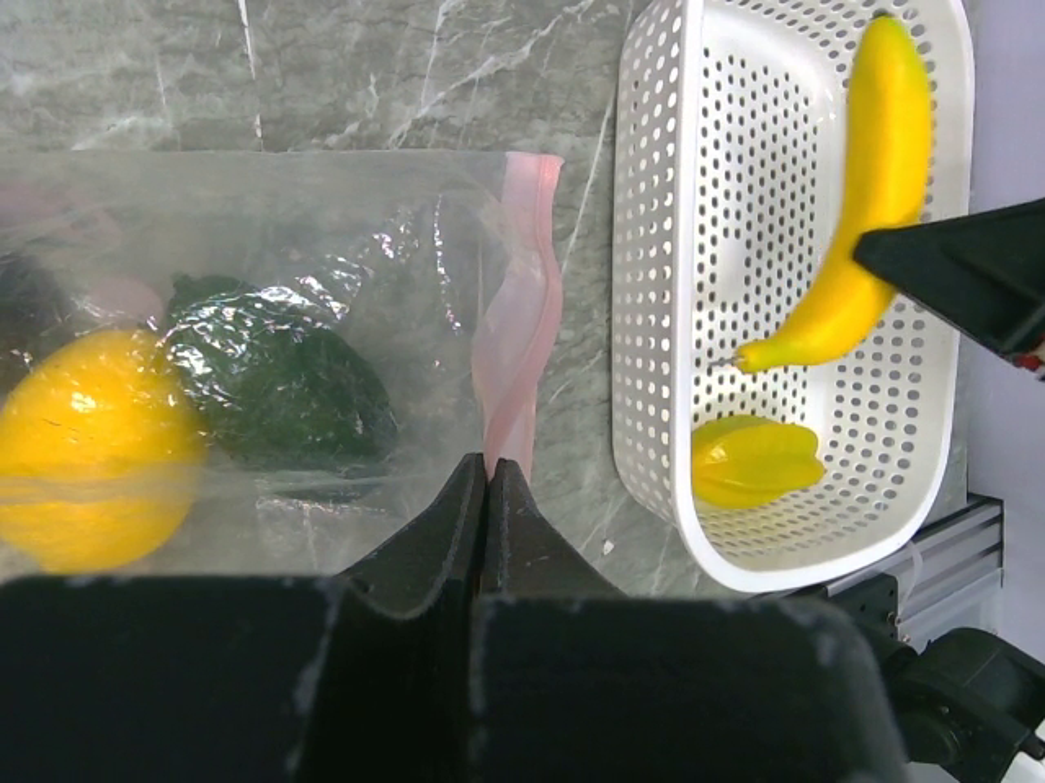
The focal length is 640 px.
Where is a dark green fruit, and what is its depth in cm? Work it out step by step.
Pixel: (281, 390)
Edge pixels: (169, 311), (374, 462)
Size in pixels = sqrt((374 - 169)^2 + (462 - 311)^2) = 255 px
Actual size ≈ 10.8 cm
Depth = focal length * actual size / size in pixels = 640 * 10.8 / 255 = 27.1 cm
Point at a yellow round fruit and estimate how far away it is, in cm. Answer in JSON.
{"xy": [103, 449], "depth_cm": 21.1}
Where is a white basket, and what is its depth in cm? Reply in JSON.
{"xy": [730, 106], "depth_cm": 40.3}
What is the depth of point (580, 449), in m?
0.377
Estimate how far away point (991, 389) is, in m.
0.621
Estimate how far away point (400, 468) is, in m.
0.318
